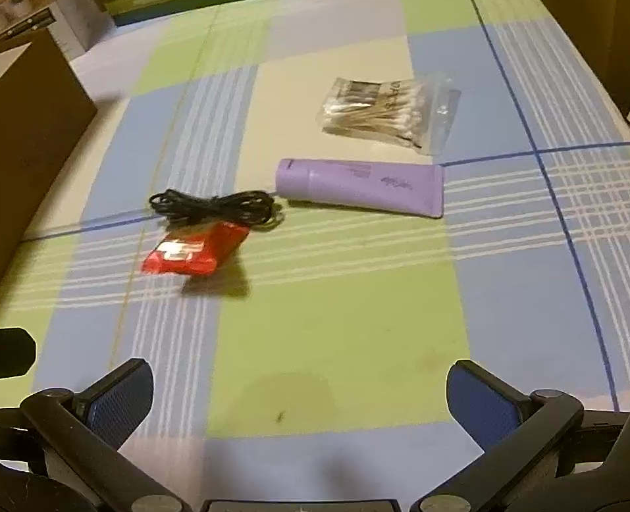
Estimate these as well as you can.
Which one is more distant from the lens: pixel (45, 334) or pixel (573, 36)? pixel (573, 36)
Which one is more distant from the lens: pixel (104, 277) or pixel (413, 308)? pixel (104, 277)
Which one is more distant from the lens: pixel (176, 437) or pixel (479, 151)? pixel (479, 151)
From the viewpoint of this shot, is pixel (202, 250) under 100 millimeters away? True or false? false
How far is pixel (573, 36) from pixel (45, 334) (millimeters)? about 847 millimeters
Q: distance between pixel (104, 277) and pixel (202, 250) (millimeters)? about 105 millimeters
